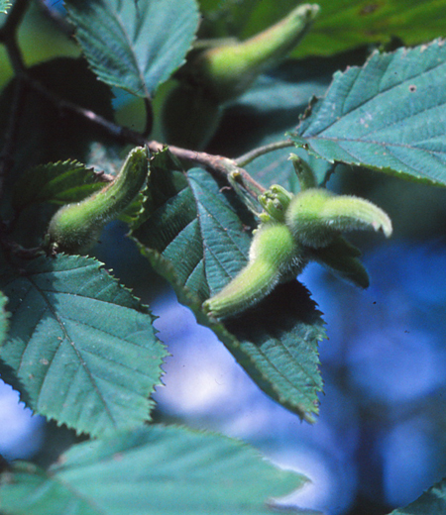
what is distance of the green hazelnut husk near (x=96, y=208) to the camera 22.6 cm
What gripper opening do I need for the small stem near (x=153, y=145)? 0.3 cm
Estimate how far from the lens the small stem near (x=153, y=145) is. 25.7 cm
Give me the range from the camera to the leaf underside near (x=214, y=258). 23.6 cm
